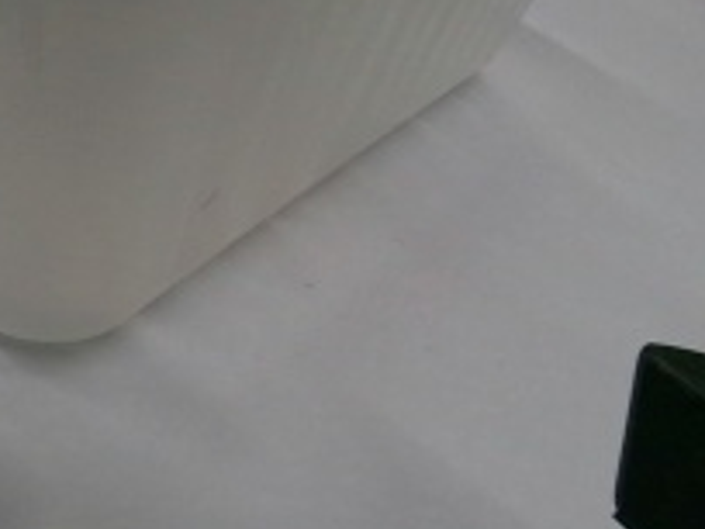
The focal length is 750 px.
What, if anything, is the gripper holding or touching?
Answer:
The gripper does not appear to be holding or touching anything in the visible part of the scene.
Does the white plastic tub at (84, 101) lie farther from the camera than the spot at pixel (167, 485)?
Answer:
no
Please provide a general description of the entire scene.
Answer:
A pale, off-white object with a rounded corner and faint ridges occupies the upper left of the view. It rests on a plain, whitish surface with soft shading. A dark, angular shape, which appears to be part of the gripper, is visible at the lower right edge.
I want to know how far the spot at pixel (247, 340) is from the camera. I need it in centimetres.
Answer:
17.4
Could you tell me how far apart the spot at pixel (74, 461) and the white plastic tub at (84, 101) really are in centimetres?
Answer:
7.4
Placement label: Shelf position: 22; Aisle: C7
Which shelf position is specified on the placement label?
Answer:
Shelf position 22
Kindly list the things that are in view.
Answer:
Pale rounded object, whitish surface, dark gripper part
